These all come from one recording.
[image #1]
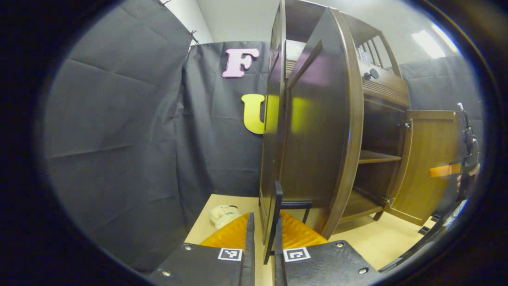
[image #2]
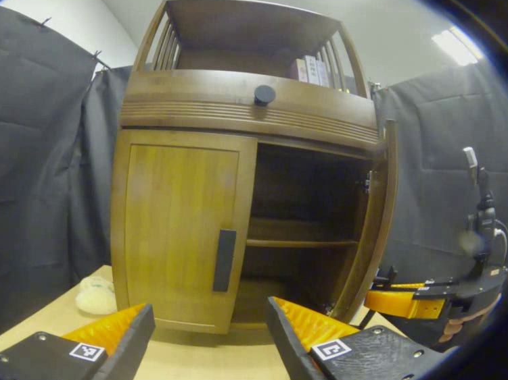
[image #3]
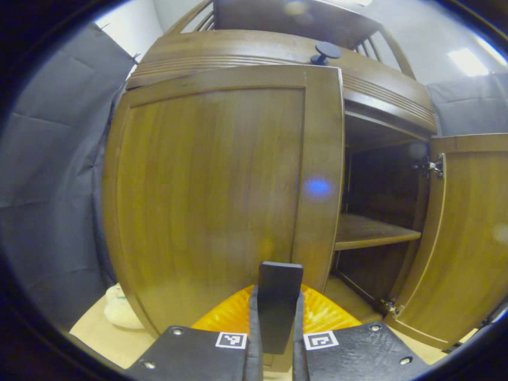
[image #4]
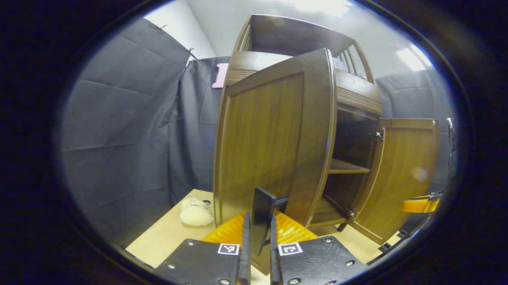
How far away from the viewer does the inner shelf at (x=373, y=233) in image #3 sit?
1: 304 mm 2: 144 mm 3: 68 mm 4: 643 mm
1
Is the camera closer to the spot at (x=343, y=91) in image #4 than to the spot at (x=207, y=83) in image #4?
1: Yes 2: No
1
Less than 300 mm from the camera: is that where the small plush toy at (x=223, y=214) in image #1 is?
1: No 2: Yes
1
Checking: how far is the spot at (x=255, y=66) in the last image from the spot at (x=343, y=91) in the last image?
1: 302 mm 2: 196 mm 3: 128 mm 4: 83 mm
1
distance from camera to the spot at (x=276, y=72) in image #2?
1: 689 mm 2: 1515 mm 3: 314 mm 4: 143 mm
1
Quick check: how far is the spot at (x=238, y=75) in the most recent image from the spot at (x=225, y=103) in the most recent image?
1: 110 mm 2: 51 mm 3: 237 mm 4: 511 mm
1
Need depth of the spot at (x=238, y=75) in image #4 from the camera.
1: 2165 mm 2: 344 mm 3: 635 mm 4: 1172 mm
2
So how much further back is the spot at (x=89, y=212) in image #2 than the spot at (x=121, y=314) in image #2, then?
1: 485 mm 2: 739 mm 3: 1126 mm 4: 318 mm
2
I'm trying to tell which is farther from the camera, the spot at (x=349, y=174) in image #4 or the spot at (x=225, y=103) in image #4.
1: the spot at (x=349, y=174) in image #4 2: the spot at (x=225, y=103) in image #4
1
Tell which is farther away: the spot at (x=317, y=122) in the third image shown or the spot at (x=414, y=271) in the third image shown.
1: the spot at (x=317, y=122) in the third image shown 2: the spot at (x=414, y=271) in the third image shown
2
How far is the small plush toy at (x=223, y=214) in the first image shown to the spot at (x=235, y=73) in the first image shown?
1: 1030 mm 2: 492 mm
1
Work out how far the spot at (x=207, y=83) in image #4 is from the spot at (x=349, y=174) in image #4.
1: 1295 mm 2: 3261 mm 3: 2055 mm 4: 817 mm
1
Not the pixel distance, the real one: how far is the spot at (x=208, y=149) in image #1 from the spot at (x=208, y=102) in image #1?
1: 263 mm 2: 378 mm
2
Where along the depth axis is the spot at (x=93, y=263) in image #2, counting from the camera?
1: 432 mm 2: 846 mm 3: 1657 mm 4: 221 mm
2
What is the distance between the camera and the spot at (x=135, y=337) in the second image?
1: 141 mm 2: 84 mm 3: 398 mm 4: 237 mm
2
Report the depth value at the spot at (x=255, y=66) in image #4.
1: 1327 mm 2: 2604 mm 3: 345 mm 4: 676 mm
3
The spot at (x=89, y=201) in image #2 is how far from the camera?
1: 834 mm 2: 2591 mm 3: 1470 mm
1
